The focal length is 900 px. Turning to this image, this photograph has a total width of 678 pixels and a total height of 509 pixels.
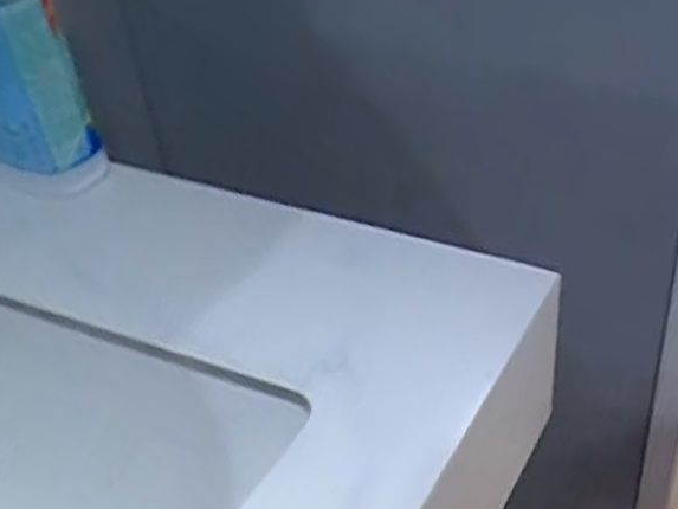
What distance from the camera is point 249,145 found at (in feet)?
3.264

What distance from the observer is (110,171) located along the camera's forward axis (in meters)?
0.807

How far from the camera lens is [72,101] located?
2.481ft

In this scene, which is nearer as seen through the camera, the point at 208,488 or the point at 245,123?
the point at 208,488

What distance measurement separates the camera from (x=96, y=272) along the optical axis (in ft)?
2.313

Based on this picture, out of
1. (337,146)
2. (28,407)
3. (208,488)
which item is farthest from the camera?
(337,146)

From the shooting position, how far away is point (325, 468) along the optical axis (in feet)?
1.633

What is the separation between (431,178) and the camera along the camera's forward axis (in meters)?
0.968

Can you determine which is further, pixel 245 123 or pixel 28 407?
pixel 245 123

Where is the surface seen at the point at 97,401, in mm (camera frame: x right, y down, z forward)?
(-166, 104, 649)

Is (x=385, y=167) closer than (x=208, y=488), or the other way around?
(x=208, y=488)

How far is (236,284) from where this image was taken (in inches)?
26.12

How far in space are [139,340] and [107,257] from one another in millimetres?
120

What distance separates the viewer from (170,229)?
73.4cm

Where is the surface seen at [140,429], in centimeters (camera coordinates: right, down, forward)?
(-13.4, 12.1, 63.5)

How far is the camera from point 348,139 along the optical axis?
0.952m

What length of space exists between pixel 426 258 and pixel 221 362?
0.566ft

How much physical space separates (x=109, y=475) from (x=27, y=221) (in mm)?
243

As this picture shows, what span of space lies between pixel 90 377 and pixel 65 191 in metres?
0.206

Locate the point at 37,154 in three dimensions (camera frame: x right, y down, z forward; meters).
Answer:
(-0.233, -0.075, 0.757)

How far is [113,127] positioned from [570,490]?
0.695 meters

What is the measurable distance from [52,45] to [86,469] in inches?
12.55

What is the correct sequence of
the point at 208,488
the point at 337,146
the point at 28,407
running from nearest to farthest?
the point at 208,488 < the point at 28,407 < the point at 337,146
